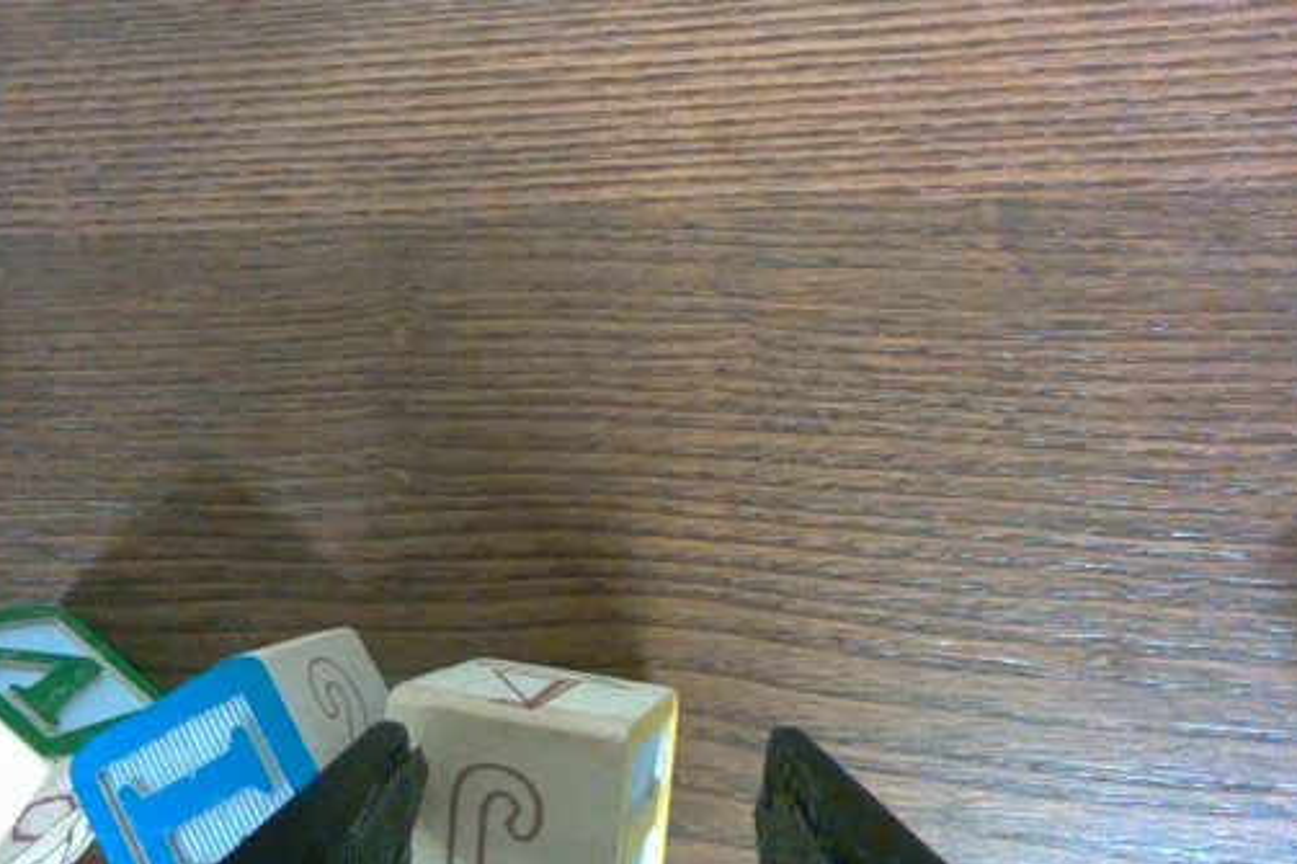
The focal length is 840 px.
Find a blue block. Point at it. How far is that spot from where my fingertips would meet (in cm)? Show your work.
Where the fingertips would meet: at (581, 768), depth ≈ 9.5 cm
Blue block: at (192, 772), depth ≈ 10.2 cm
Ahead = object depth - fingertip depth = 10.2 - 9.5 = 0.7 cm
Right of the fingertips ≈ -4.8 cm
Down from the fingertips ≈ 0.3 cm
Distance = √(ahead² + right² + down²) = √(0.7² + (-4.8)² + 0.3²) = 4.9 cm
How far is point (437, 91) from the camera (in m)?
0.141
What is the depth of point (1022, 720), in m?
0.121
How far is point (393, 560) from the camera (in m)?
0.134
